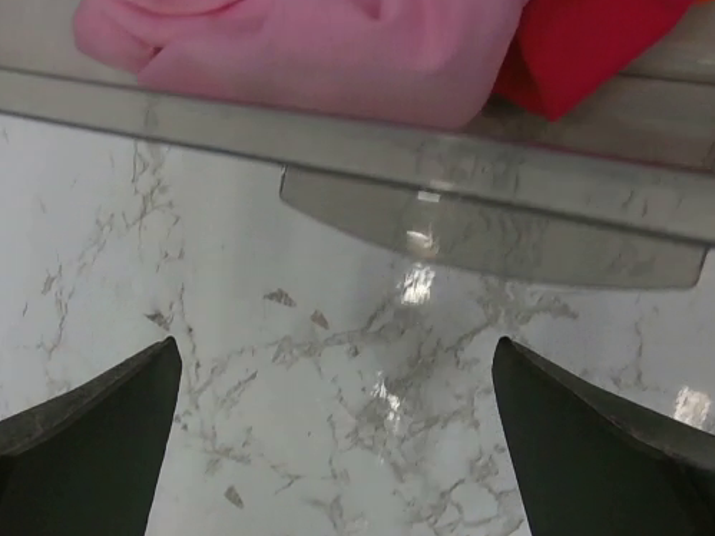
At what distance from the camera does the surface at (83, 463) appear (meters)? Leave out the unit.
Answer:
0.093
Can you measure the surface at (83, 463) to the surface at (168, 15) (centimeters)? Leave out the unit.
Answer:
17.2
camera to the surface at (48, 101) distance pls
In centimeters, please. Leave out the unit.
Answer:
27.7
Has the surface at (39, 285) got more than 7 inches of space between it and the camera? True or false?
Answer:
True.
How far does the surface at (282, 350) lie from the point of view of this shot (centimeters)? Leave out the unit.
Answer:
23.4
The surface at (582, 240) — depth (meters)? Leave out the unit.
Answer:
0.196
